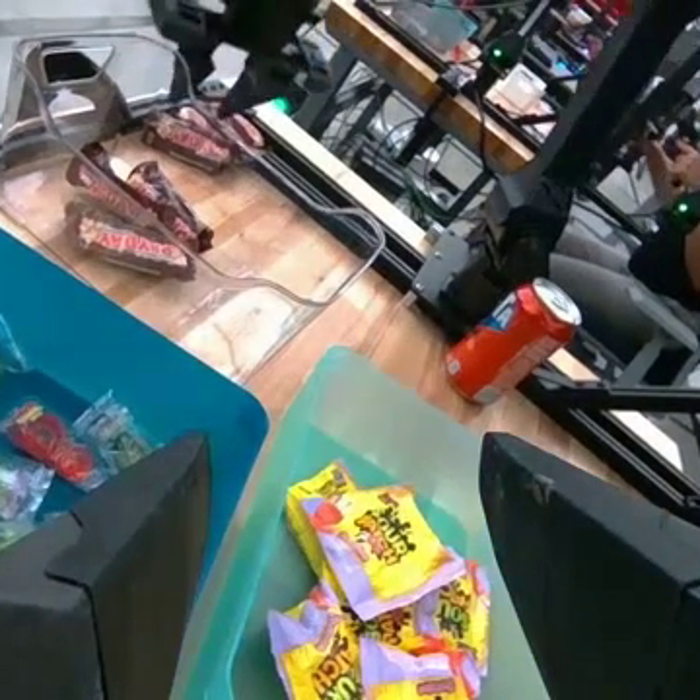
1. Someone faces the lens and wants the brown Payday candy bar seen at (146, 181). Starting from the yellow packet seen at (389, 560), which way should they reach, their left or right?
Right.
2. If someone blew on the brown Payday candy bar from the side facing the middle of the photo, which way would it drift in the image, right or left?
Left.
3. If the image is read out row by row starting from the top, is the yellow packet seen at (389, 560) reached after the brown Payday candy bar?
Yes.
